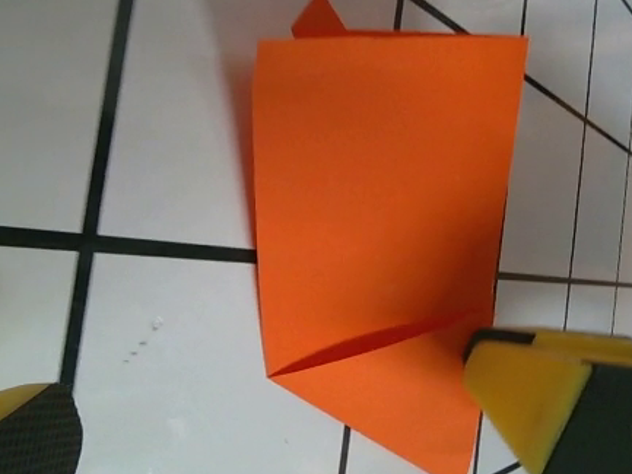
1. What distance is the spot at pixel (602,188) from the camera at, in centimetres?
The spot at pixel (602,188) sits about 37.8 centimetres away.
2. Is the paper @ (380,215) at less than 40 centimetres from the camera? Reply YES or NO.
YES
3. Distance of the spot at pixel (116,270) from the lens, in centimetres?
It's 13.5 centimetres away.
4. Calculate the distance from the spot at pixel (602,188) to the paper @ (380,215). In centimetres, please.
Looks like 26.7 centimetres.
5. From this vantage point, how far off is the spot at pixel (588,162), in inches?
It's roughly 14.0 inches from the lens.
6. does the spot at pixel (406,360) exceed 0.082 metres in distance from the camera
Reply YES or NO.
YES
